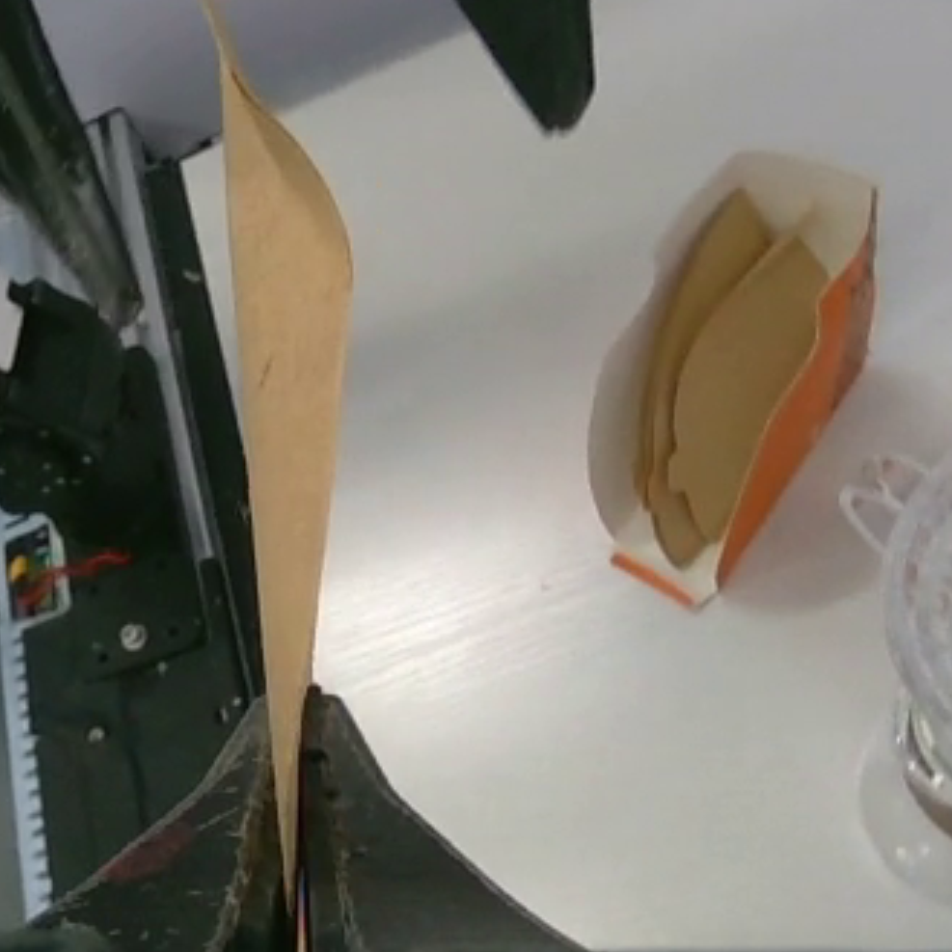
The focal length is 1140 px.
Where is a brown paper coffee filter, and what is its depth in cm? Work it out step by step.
Position in the image: (750, 348)
Opposite edges: (682, 492), (802, 241)
Size in pixels = √((802 − 682)² + (492 − 241)²) = 278 px
Physical size ≈ 11.0 cm
Distance = focal length × physical size / size in pixels = 1140 × 11.0 / 278 = 45.1 cm
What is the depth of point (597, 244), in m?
0.597
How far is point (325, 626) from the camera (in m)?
0.560
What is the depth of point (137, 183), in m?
0.737
